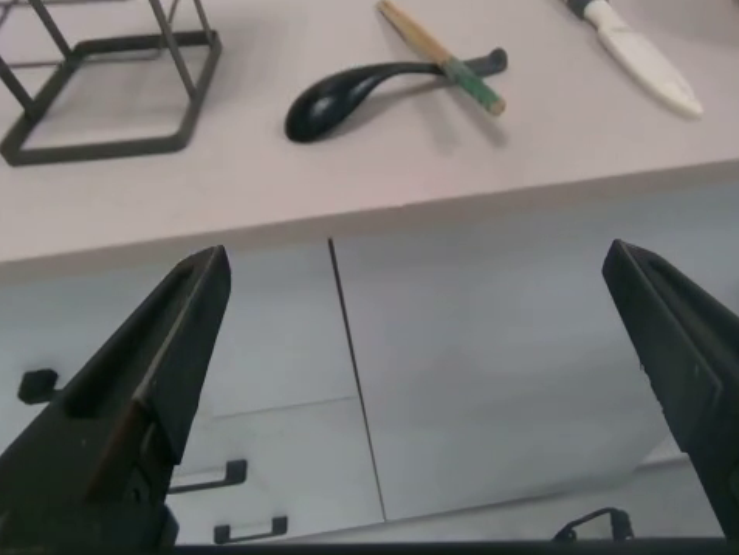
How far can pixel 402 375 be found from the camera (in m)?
0.445

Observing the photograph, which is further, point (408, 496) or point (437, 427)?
point (408, 496)

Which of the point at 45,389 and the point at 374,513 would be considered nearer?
the point at 45,389

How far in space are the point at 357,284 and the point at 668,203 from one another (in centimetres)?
20.4

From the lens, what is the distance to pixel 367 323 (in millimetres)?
375

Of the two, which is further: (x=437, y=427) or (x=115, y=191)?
(x=437, y=427)

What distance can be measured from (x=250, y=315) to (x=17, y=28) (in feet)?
1.208

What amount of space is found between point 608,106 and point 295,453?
1.462ft

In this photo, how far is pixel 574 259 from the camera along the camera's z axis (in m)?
0.348

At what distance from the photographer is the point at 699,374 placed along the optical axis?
8.7cm

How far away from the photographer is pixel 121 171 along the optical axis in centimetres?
30.9

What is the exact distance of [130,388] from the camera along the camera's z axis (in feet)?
0.276

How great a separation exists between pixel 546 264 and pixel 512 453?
1.264 ft

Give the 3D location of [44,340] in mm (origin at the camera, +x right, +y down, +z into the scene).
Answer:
(-219, 42, 345)

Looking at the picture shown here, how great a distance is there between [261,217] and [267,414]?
0.843 ft

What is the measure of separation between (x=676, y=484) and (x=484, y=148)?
35.22 inches

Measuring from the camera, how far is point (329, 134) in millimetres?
319

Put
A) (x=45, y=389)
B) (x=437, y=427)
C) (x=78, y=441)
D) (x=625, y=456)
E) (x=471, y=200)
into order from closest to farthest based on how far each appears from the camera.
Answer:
(x=78, y=441), (x=471, y=200), (x=45, y=389), (x=437, y=427), (x=625, y=456)

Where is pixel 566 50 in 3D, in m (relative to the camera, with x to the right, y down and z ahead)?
(0.150, -0.173, 0.382)

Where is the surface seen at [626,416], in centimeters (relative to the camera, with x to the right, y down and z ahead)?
(31.0, 16.7, 59.8)

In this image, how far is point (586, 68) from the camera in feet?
1.181

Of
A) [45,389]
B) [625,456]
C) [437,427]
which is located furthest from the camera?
[625,456]

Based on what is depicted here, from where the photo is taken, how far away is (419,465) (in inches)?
24.95
